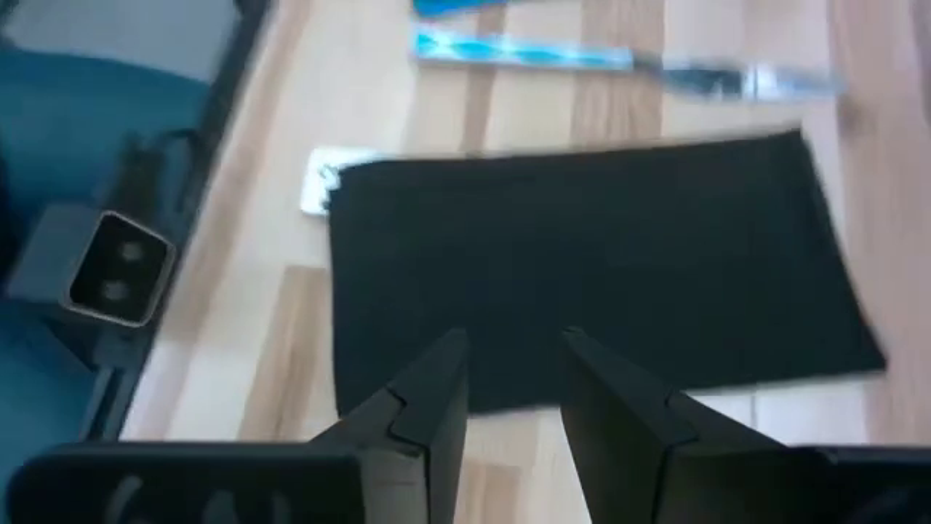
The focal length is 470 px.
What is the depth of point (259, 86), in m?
0.266
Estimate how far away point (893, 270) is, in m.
0.213
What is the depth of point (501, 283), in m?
0.216
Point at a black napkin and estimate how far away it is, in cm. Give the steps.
Location: (661, 246)
Endpoints: (335, 293), (840, 257)
Size in pixels = √((840 - 335)² + (293 - 257)²) = 506 px
True size ≈ 23.1 cm
Depth = focal length · true size / size in pixels = 470 · 23.1 / 506 = 21.5 cm
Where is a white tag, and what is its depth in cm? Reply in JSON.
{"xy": [330, 159], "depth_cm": 24.7}
